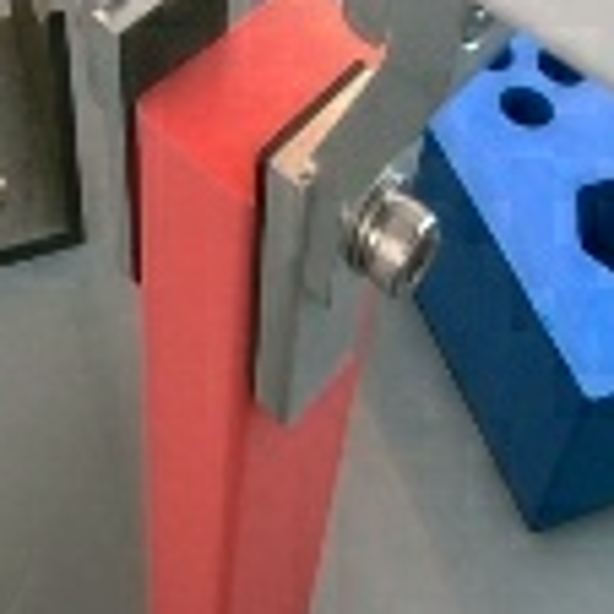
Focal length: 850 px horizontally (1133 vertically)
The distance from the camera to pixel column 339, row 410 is 0.187 m.
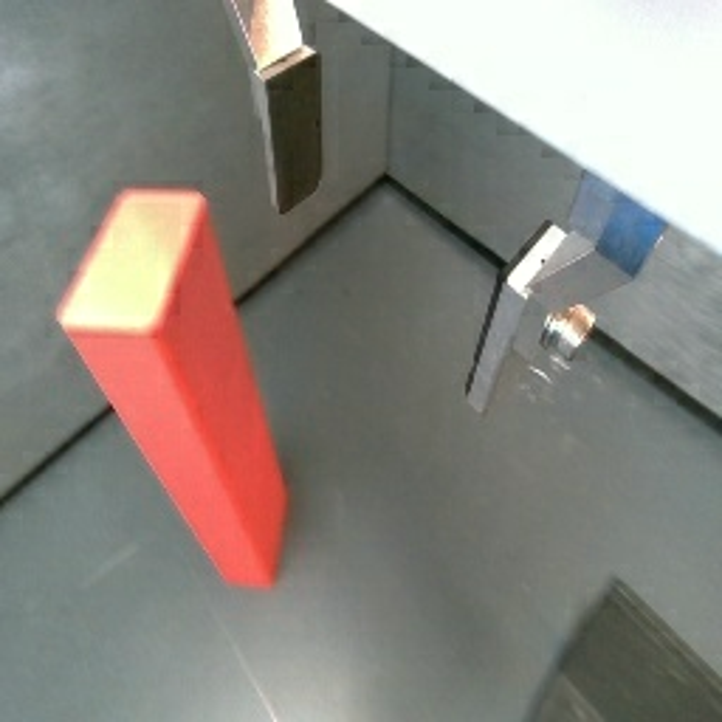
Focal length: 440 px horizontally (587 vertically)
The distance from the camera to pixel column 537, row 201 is 0.296 m.
